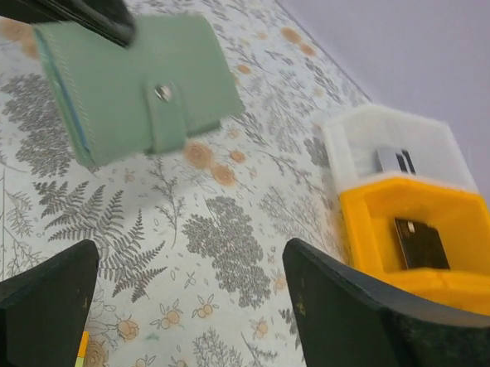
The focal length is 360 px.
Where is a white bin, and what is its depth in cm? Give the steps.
Pixel: (375, 127)
Endpoints: (327, 149), (459, 148)
Size in pixels = sqrt((459 - 327)^2 + (149 - 148)^2) = 132 px
Physical size ≈ 18.8 cm
Depth = focal length * physical size / size in pixels = 360 * 18.8 / 132 = 51.3 cm
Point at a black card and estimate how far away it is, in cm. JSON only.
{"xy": [419, 236], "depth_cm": 47.2}
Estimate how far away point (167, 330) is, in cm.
33.4
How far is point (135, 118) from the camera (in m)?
0.20
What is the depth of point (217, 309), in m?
0.36
